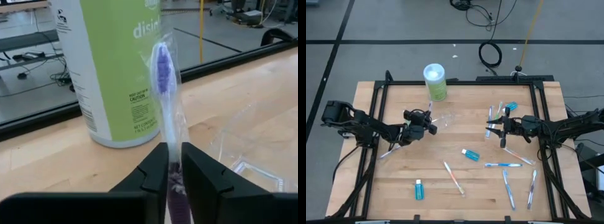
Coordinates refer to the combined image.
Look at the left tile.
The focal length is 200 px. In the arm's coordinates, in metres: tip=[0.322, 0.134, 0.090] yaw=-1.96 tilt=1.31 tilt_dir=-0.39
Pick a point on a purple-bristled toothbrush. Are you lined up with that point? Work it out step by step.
Purple-bristled toothbrush: at (165, 99)
Spot straight below the gripper: (172, 149)
Error right in the image ≈ -0.004 m
Error up in the image ≈ 0.009 m
Image right, in the arm's axes = (cos(yaw), sin(yaw)) = (cos(-1.96), sin(-1.96)) = (-0.379, -0.925)
Image up, in the arm's axes = (-sin(yaw), cos(yaw)) = (0.925, -0.379)
Move = error right × image right + error up × image up = -0.004 × (-0.379, -0.925) + 0.009 × (0.925, -0.379) = (0.010, 0.000) m
Target = tip + move = (0.322, 0.134) + (0.010, 0.000) = (0.332, 0.134) m
Length of the move = √(0.010² + 0.000²) = 0.010 m
Lined up (within 0.02 m)? 0.010 < 0.02, so yes
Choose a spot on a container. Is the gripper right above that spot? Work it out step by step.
Container: at (111, 62)
Spot straight below the gripper: (172, 149)
Error right in the image ≈ -0.049 m
Error up in the image ≈ 0.100 m
Image right, in the arm's axes = (cos(yaw), sin(yaw)) = (cos(-1.96), sin(-1.96)) = (-0.379, -0.925)
Image up, in the arm's axes = (-sin(yaw), cos(yaw)) = (0.925, -0.379)
Move = error right × image right + error up × image up = -0.049 × (-0.379, -0.925) + 0.100 × (0.925, -0.379) = (0.111, 0.007) m
Target = tip + move = (0.322, 0.134) + (0.111, 0.007) = (0.433, 0.141) m
Length of the move = √(0.111² + 0.007²) = 0.111 m
Lined up (within 0.02 m)? 0.111 ≥ 0.02, so no
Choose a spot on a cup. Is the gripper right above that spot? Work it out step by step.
Cup: at (280, 146)
Spot straight below the gripper: (172, 149)
Error right in the image ≈ 0.142 m
Error up in the image ≈ 0.097 m
Image right, in the arm's axes = (cos(yaw), sin(yaw)) = (cos(-1.96), sin(-1.96)) = (-0.379, -0.925)
Image up, in the arm's axes = (-sin(yaw), cos(yaw)) = (0.925, -0.379)
Move = error right × image right + error up × image up = 0.142 × (-0.379, -0.925) + 0.097 × (0.925, -0.379) = (0.036, -0.168) m
Target = tip + move = (0.322, 0.134) + (0.036, -0.168) = (0.358, -0.034) m
Length of the move = √(0.036² + (-0.168)²) = 0.172 m
Lined up (within 0.02 m)? 0.172 ≥ 0.02, so no
